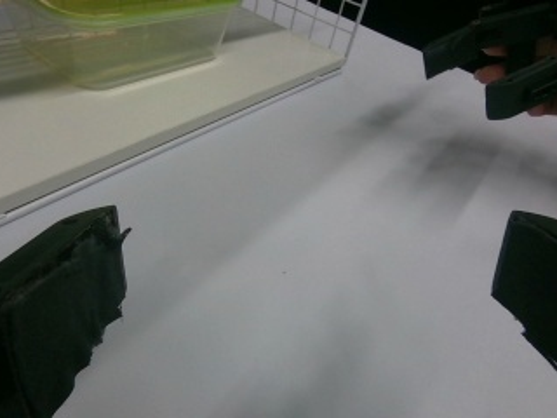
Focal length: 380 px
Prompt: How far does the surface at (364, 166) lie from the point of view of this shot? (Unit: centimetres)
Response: 27.9

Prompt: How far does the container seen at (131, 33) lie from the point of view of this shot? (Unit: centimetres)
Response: 23.4

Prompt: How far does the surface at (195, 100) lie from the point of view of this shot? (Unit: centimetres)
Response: 26.4

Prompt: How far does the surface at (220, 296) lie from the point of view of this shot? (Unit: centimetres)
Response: 17.2

